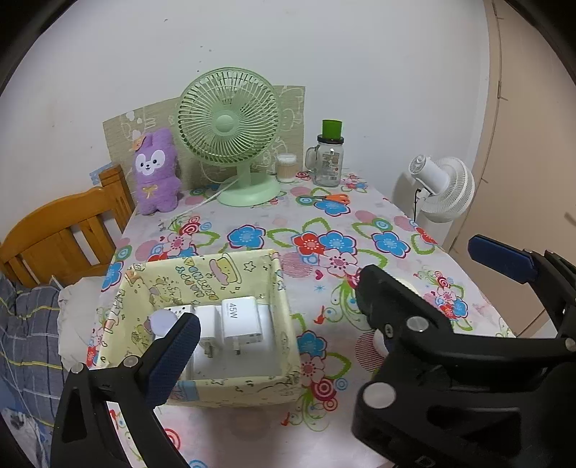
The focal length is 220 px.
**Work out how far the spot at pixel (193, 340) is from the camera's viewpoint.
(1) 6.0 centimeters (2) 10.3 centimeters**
(2) 10.3 centimeters

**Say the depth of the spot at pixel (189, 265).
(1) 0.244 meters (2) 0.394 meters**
(1) 0.244 meters

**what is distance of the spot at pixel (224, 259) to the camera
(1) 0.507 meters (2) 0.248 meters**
(2) 0.248 meters

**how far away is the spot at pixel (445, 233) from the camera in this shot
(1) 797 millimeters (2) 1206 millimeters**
(2) 1206 millimeters

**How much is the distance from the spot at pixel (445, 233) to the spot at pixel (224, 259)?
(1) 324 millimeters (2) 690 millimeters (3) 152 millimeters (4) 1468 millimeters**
(4) 1468 millimeters

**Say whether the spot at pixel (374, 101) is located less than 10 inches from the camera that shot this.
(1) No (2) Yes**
(1) No

